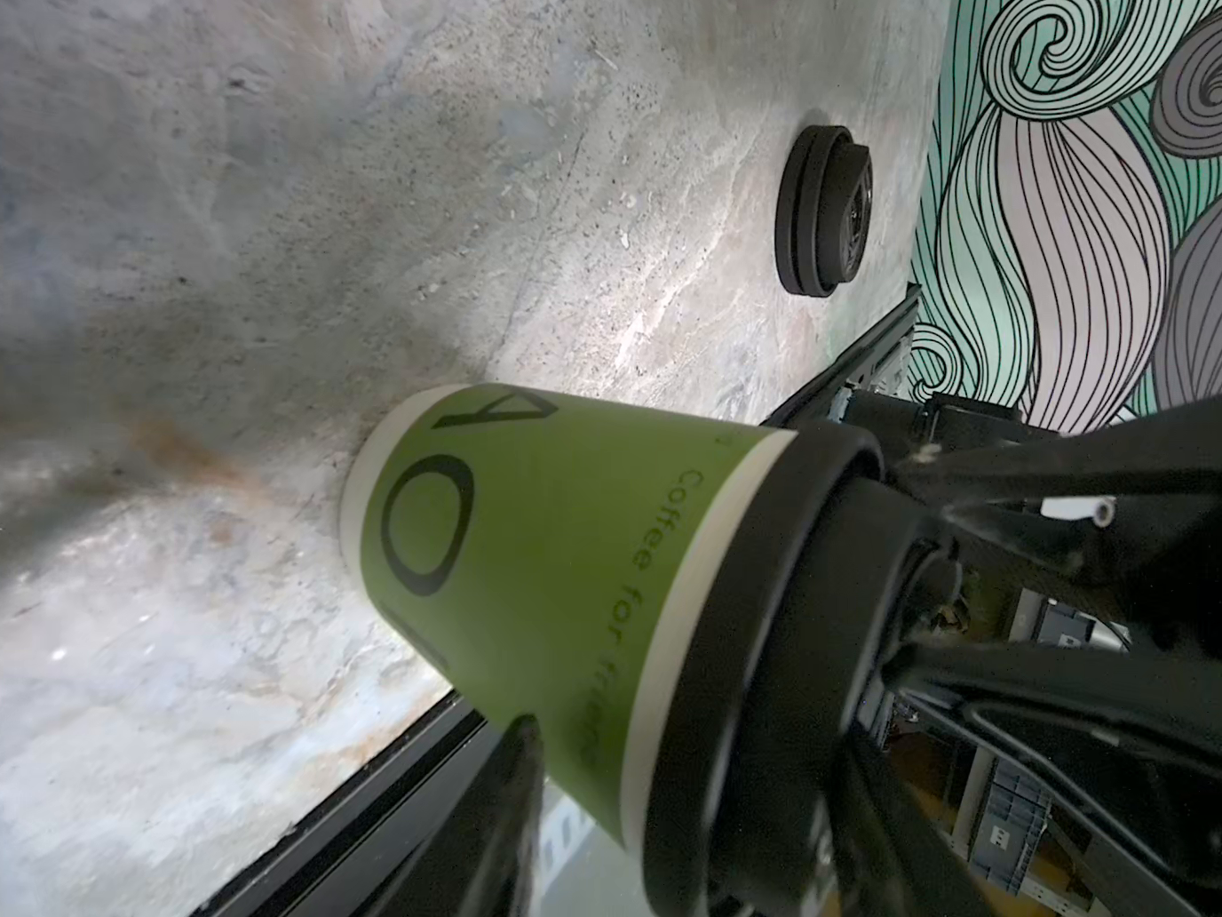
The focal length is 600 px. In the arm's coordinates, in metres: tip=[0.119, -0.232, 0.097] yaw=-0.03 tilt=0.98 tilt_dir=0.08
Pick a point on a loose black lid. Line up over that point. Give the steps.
Loose black lid: at (825, 224)
Spot straight below the gripper: (518, 657)
Offset right in the picture: about 0.268 m
Offset up in the picture: about 0.047 m
Picture right, in the arm's axes = (cos(yaw), sin(yaw)) = (cos(-0.03), sin(-0.03)) = (1.000, -0.030)
Picture up, in the arm's axes = (-sin(yaw), cos(yaw)) = (0.030, 1.000)
Move = offset right * picture right + offset up * picture up = 0.268 * (1.000, -0.030) + 0.047 * (0.030, 1.000) = (0.269, 0.039) m
Goal = tip + move = (0.119, -0.232) + (0.269, 0.039) = (0.388, -0.193) m
Length of the move = sqrt(0.269^2 + 0.039^2) = 0.272 m
Already lined up (within 0.02 m)? 0.272 >= 0.02, so no
